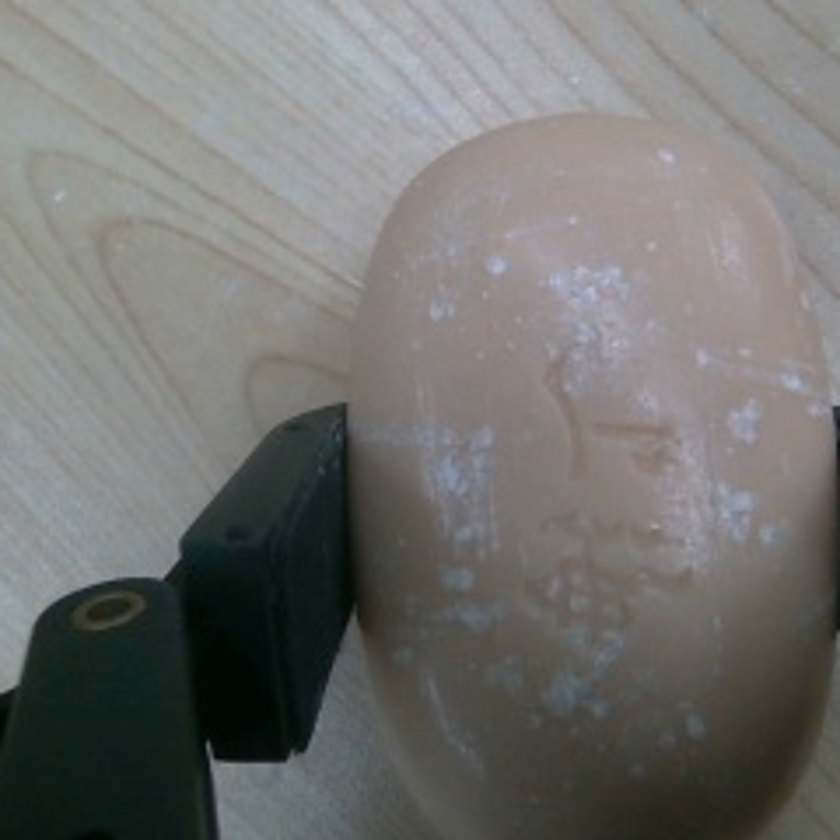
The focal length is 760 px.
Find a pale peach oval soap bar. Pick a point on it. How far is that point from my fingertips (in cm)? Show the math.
Where the fingertips would meet: at (583, 463), depth ≈ 11.2 cm
Pale peach oval soap bar: at (593, 428), depth ≈ 6.9 cm
Ahead = object depth - fingertip depth = 6.9 - 11.2 = -4.3 cm
Right of the fingertips ≈ -0.3 cm
Down from the fingertips ≈ -0.6 cm
Total distance = sqrt(ahead^2 + right^2 + down^2) = sqrt((-4.3)^2 + (-0.3)^2 + (-0.6)^2) = 4.4 cm
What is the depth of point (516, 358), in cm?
7.0
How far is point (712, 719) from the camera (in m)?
0.069
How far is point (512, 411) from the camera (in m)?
0.070
